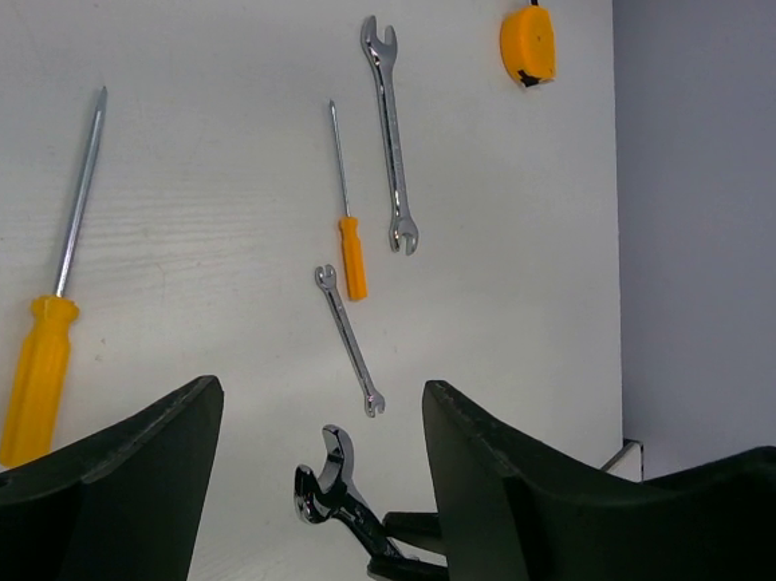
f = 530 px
In a mirror-image copy of this picture, where would the long wrench @ (390,134) be relative to the large orange screwdriver @ (40,382): right or left?
Answer: Left
If the large orange screwdriver @ (40,382) were packed so it is in the same image column as the small orange screwdriver @ (350,256), would that mean pushing it left?
Answer: No
Rotating the picture 90 degrees counterclockwise, which would sit farther right, the long wrench @ (390,134) or the small wrench @ (350,339)?
Answer: The small wrench
